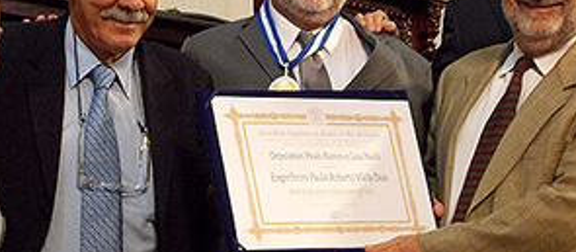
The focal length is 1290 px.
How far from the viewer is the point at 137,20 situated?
311cm

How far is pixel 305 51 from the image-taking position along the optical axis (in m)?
3.43

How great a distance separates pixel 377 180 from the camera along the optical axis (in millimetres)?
3106

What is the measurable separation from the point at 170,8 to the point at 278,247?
3625mm

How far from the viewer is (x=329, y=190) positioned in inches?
120

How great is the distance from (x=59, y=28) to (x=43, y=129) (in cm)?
33

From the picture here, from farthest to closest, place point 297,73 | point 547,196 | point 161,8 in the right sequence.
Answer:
point 161,8
point 297,73
point 547,196

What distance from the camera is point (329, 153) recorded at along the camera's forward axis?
10.2 feet

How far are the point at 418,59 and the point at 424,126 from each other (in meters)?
0.21

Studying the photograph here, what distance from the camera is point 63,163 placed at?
3.03 metres

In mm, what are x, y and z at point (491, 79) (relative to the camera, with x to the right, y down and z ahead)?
(516, -119, 3257)

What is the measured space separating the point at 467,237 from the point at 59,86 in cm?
103

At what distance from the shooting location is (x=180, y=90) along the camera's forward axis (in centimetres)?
321

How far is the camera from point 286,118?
310 cm

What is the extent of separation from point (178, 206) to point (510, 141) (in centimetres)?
80

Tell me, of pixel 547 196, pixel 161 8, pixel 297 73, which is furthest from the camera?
pixel 161 8

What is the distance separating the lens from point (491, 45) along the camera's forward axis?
3.54 meters

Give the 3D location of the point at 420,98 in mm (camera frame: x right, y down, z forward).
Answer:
(362, -75, 3502)

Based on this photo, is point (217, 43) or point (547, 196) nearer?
point (547, 196)

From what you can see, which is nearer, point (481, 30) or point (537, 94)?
point (537, 94)

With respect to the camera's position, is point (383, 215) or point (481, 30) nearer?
point (383, 215)

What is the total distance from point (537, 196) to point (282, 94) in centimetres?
66

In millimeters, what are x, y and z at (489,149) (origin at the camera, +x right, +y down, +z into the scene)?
(483, 56, 3082)
